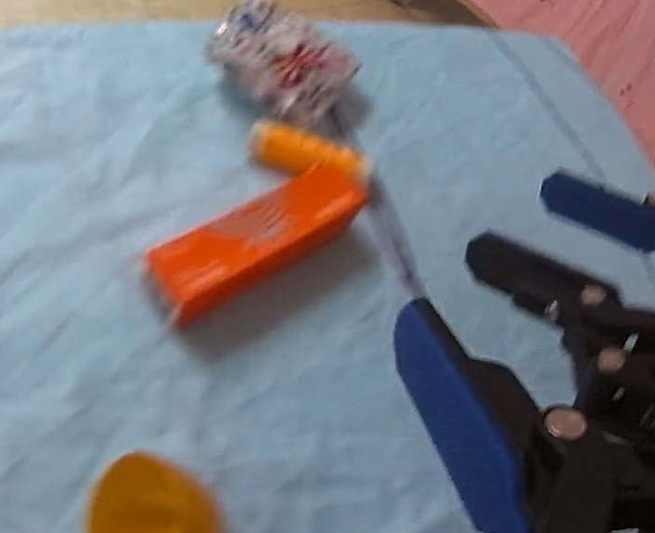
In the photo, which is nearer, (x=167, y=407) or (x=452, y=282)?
(x=167, y=407)

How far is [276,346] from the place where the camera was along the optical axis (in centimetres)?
21.2

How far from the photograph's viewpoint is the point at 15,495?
152mm

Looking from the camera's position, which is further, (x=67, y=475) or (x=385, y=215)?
(x=385, y=215)

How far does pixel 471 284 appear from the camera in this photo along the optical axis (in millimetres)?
257

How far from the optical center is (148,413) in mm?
183

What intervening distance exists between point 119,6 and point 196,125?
55.68 inches

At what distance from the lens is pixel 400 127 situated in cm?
29.9

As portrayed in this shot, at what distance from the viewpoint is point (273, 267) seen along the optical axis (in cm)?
21.7

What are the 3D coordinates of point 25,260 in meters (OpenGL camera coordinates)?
(-0.113, -0.001, -0.195)

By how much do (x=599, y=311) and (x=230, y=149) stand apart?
175 millimetres

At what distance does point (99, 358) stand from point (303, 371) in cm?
7.3

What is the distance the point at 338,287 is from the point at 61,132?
139 mm

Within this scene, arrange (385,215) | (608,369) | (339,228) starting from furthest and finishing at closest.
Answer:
(385,215), (339,228), (608,369)

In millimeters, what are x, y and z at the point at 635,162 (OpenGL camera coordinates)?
(221, 60, -358)

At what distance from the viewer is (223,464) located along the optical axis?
0.183 m

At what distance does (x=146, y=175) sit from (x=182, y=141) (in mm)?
26

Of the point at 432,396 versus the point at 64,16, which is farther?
the point at 64,16

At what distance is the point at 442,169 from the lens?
0.957 ft

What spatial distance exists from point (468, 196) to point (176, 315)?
0.541ft

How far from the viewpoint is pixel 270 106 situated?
0.262m

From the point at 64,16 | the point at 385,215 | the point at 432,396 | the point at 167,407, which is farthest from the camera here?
the point at 64,16

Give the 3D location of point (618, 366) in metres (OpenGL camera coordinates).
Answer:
(0.073, -0.027, -0.128)
